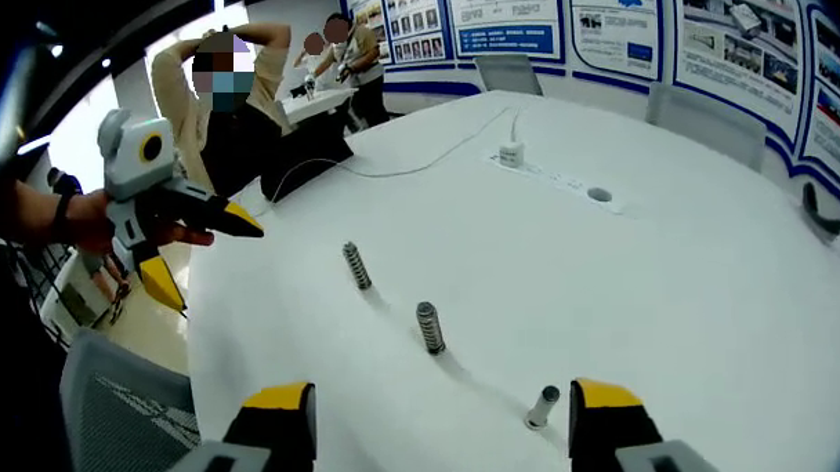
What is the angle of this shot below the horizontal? 36 degrees
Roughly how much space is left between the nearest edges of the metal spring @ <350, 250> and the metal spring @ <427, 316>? 10 cm
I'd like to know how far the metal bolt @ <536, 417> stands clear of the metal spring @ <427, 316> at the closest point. 9 cm
